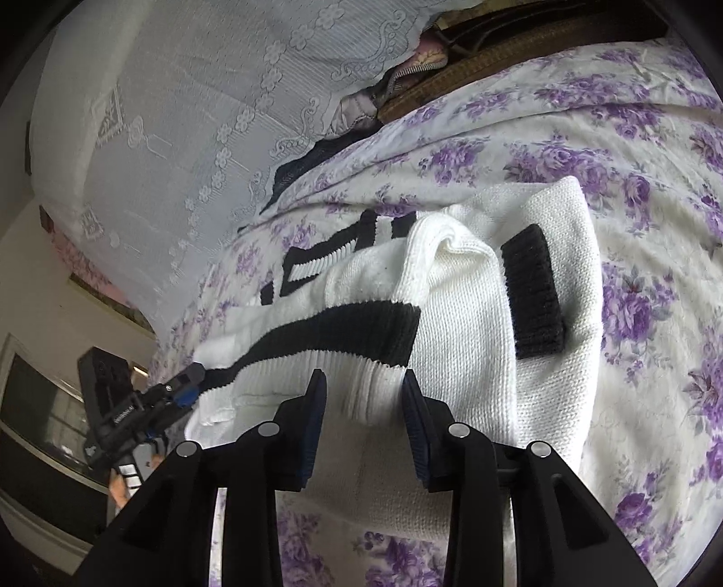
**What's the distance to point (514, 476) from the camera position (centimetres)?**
approx. 6.5cm

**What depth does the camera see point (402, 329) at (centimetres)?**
approx. 12.5cm

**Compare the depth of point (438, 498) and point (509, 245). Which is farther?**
point (509, 245)

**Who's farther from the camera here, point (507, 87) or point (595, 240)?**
point (507, 87)

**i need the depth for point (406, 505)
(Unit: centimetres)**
approx. 9.8cm

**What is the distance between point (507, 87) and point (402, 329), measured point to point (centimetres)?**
approx. 23.7cm

